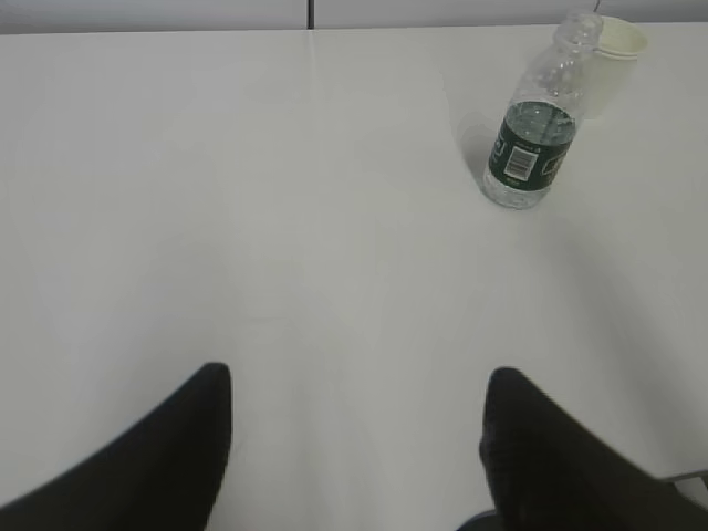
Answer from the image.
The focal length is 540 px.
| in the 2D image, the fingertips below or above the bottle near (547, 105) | below |
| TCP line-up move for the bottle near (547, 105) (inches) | right 5.6, then up 1.0 |
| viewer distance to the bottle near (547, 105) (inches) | 16.3 |
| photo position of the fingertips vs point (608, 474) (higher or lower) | higher |
